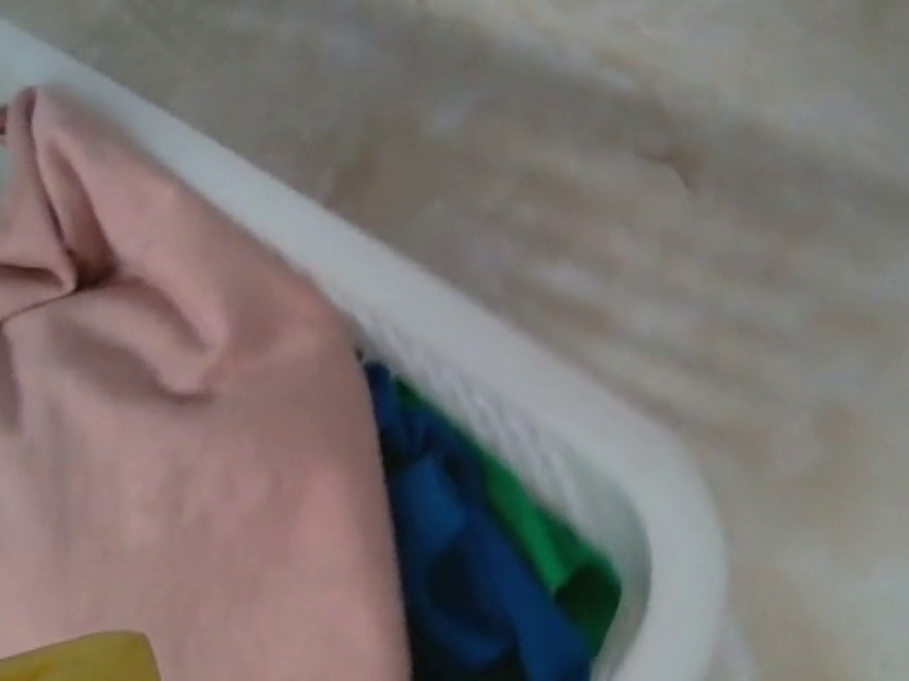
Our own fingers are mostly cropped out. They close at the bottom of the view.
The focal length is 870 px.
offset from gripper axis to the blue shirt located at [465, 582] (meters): 0.018 left; 0.081 down
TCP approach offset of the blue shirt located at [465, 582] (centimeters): 10.9
